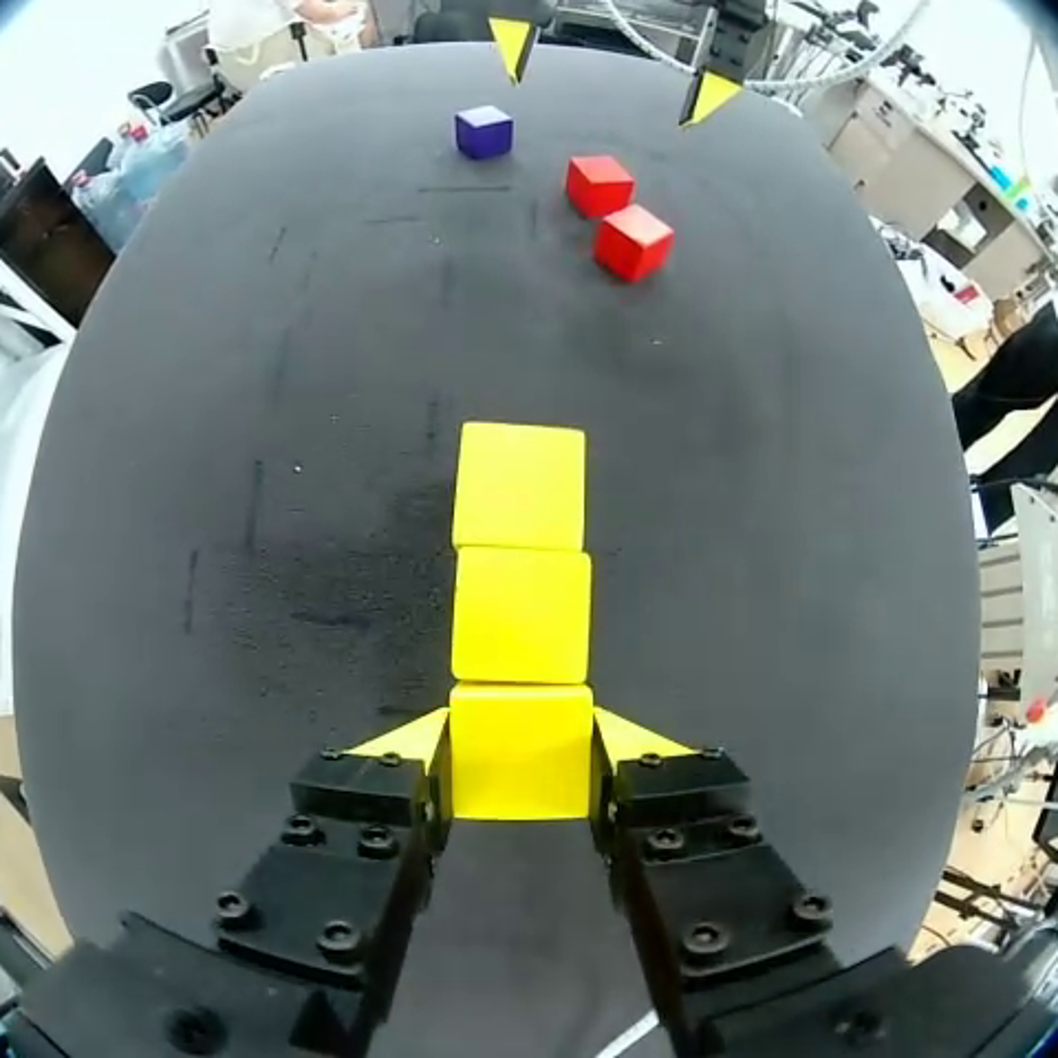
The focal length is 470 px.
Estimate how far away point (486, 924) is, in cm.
16.5
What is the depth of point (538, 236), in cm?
23.4
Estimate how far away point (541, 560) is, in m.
0.10
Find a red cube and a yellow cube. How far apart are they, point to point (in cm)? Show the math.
Red cube: pixel (633, 236), depth ≈ 20.2 cm
Yellow cube: pixel (521, 490), depth ≈ 10.3 cm
Difference in the image plane ≈ 16.0 cm
Depth difference = 20.2 - 10.3 = 9.9 cm
Straight-line distance = √(difference in the image plane² + depth difference²) = √(16.0² + 9.9²) = 18.8 cm
